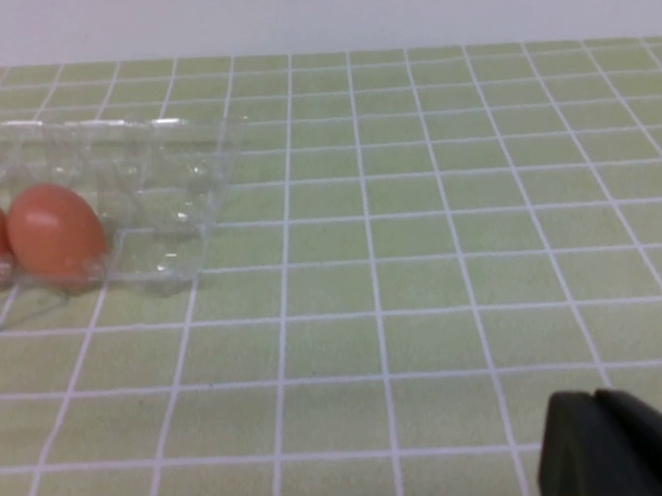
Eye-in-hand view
The actual distance between pixel [404, 225] and pixel [452, 224] is close to 27 mm.
In this image, the depth of pixel [379, 444] is roughly 272 mm.
The depth at pixel [404, 225] is 379 mm.
The distance from the camera to pixel [236, 483] is 261 mm.
